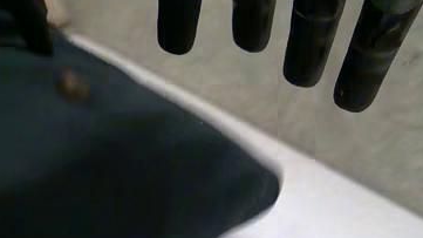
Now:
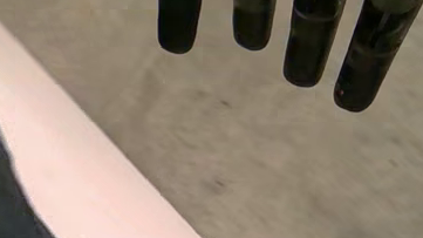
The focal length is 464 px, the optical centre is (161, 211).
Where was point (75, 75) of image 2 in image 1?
[233, 87]
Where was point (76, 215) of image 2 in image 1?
out of view
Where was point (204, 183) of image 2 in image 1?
out of view
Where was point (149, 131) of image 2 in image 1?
[352, 126]
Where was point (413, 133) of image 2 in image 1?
out of view
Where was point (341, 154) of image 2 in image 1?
out of view
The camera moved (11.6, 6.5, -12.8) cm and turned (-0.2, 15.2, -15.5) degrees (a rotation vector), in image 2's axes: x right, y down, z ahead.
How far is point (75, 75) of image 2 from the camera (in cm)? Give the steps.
In image 1: (233, 87)
Lens distortion: small
Without the rotation = (233, 87) rotated by (0.2, -15.2, 15.5) degrees = (141, 94)
Parallax in x = 141 − 75 = 66 px
Pixels from centre = 141 − 161 = -20 px
Depth = (focal length × move right − pixels from centre × move ahead) / parallax = (464 × 11.6 − (-20) × (-12.8)) / 66 = (5382.4 − 256) / 66 = 5126.4 / 66 = 77.7 cm
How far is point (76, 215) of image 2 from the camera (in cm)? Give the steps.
In image 1: out of view, so can't triangulate
Depth ≈ 46.7 cm
